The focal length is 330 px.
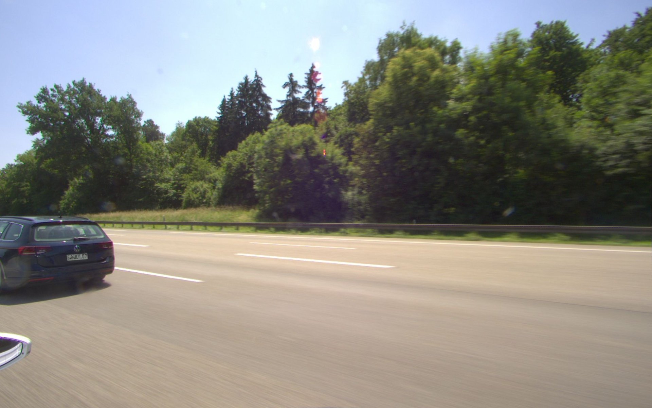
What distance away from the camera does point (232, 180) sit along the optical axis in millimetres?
44968

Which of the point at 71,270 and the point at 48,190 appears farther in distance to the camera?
the point at 48,190

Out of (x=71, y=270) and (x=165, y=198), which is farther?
(x=165, y=198)

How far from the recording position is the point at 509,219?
20364 millimetres

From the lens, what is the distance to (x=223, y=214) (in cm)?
3569

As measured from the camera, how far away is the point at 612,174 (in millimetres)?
17787

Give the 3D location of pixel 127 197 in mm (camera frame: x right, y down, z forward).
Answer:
(-35215, -2206, 58973)

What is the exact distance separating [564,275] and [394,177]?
17.2 meters

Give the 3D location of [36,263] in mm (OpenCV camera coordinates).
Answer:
(-4682, 822, 5378)

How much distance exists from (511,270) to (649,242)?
41.9 feet

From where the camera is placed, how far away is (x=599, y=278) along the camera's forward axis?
24.5 feet

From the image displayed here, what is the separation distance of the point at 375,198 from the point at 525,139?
10.5 m

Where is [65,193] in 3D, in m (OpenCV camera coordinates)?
(-56.92, -3.50, 72.67)

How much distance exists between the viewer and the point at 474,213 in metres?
21.9

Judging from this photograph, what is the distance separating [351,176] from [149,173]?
137ft

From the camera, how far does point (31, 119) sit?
54.0 m

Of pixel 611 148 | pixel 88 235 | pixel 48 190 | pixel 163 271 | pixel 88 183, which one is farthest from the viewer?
pixel 48 190

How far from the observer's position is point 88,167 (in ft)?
215

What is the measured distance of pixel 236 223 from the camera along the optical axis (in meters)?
26.9

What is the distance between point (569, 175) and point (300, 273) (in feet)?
62.5

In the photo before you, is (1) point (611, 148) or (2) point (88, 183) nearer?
(1) point (611, 148)

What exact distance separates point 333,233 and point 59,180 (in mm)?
78897

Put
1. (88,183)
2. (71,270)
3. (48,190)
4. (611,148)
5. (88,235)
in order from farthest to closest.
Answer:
(48,190)
(88,183)
(611,148)
(88,235)
(71,270)
